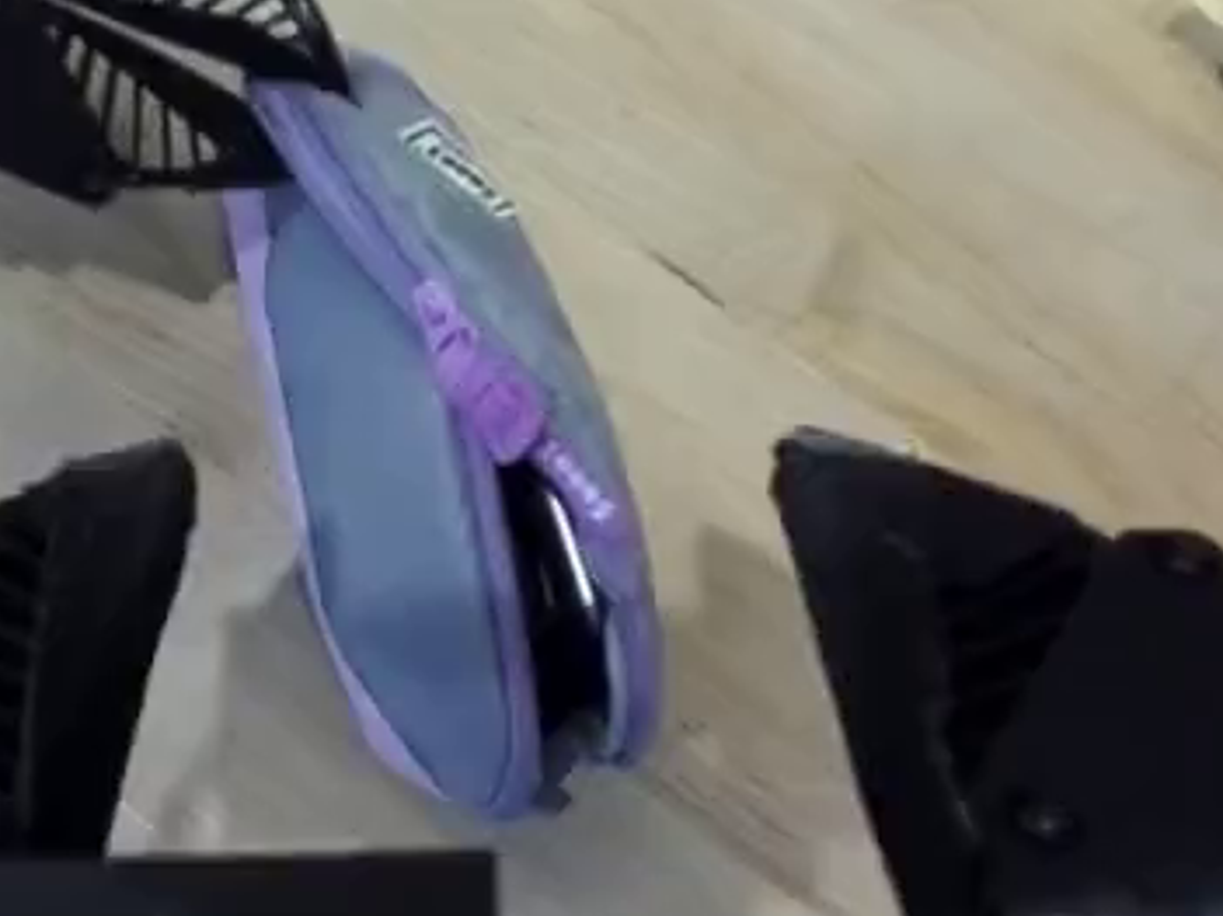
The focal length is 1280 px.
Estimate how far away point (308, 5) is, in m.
0.315
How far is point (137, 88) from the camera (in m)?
0.328
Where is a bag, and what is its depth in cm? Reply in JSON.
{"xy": [388, 468], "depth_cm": 31.3}
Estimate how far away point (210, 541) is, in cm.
38.4
